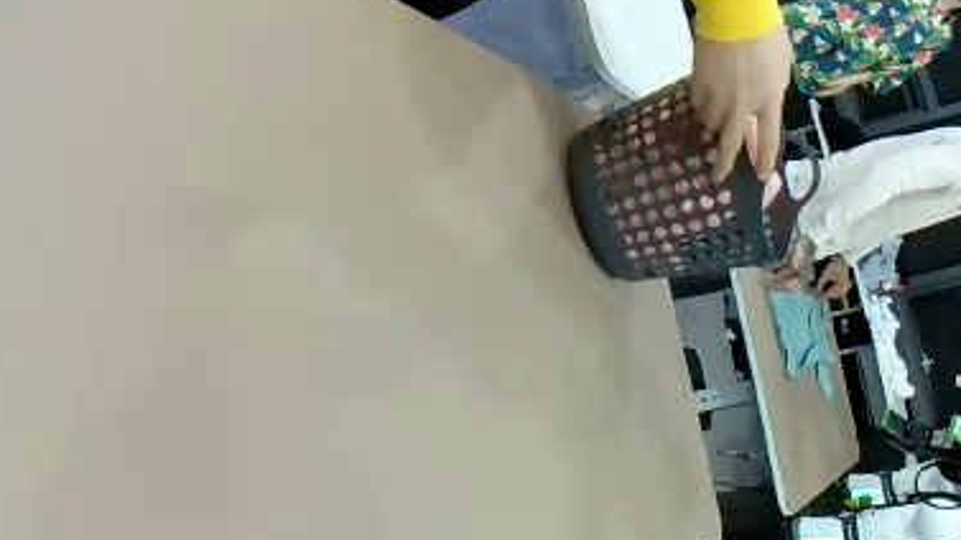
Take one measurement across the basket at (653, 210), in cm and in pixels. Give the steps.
Actual size ~ 21.4 cm
Edges: (601, 120), (718, 271)
Apparent size = sqrt((718 - 601)**2 + (271 - 120)**2) = 191 px
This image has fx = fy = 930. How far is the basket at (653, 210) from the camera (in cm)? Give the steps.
Distance from the camera = focal length * actual size / apparent size = 930 * 21.4 / 191 = 104.2 cm
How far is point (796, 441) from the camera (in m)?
2.212
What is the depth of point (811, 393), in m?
2.458
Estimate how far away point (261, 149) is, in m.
0.571
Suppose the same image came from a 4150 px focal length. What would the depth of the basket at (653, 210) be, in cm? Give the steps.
Distance from the camera = focal length * actual size / apparent size = 4150 * 21.4 / 191 = 465.0 cm
